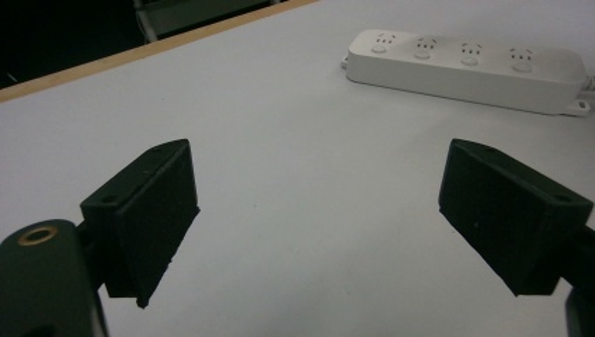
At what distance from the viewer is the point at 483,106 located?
0.290 metres

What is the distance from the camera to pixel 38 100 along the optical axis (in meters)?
0.367

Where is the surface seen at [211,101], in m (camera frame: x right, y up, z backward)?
(-0.095, 0.073, -0.333)

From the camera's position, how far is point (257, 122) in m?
0.299

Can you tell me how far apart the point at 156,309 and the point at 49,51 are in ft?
6.096

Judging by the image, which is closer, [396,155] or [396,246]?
[396,246]

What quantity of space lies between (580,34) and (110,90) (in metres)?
0.586

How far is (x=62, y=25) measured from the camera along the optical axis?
148.9 cm

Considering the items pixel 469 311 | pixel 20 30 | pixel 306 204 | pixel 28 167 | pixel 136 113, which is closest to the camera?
pixel 469 311

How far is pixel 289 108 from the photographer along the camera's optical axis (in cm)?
31.3

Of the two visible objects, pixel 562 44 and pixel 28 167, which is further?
pixel 562 44

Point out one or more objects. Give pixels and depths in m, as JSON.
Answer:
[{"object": "power strip", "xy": [468, 72], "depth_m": 0.278}]

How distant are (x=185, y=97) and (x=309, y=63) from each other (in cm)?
15.4

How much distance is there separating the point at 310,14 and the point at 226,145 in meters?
0.334

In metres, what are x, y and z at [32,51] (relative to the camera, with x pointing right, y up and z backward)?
(-1.266, 0.562, -1.447)

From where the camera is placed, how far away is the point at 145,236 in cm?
7.4

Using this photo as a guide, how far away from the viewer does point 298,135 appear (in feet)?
0.921

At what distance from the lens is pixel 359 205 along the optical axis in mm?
218
